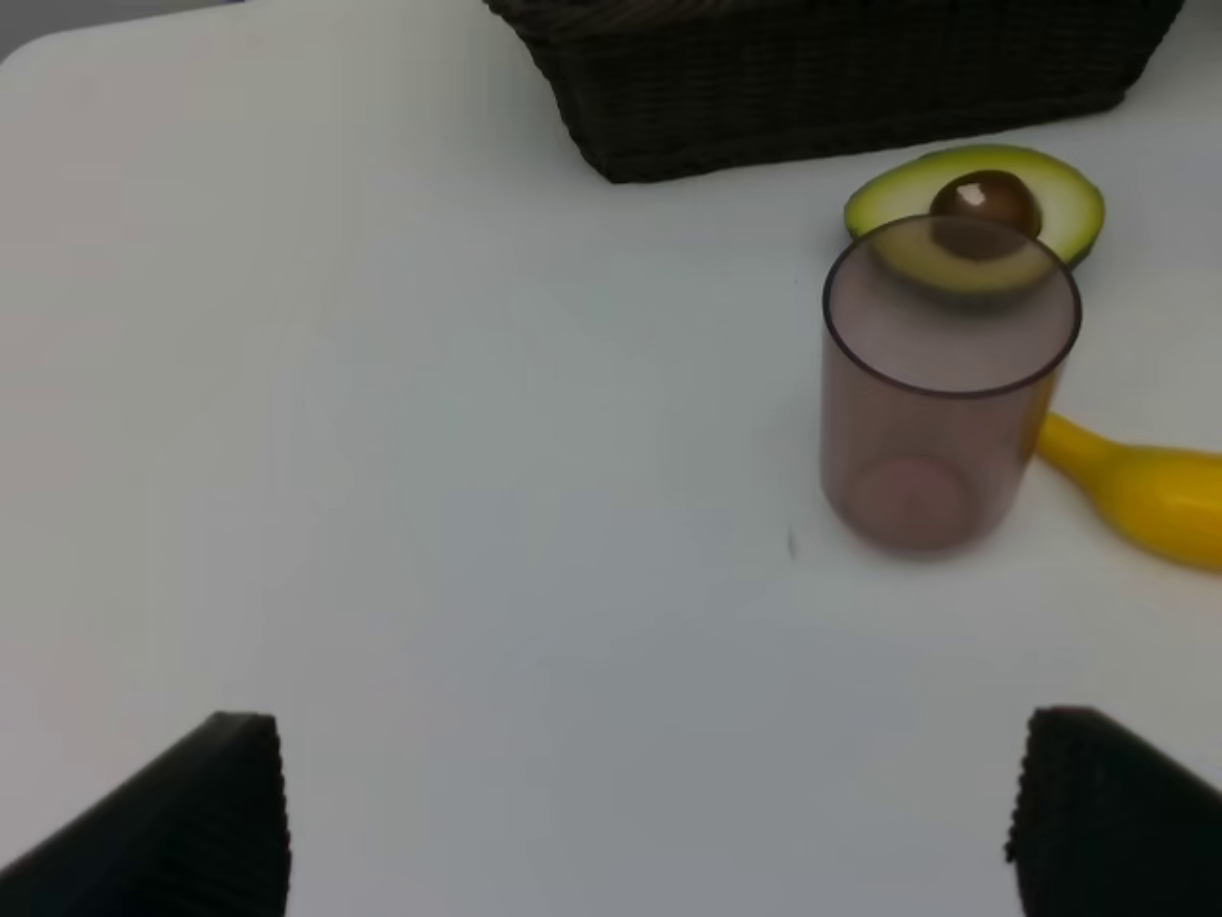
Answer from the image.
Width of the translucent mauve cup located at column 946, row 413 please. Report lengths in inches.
Around 2.4 in, I'd say.
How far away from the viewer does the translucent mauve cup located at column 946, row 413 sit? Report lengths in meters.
Maybe 0.303 m.
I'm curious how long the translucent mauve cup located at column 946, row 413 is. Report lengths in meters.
That's around 0.104 m.
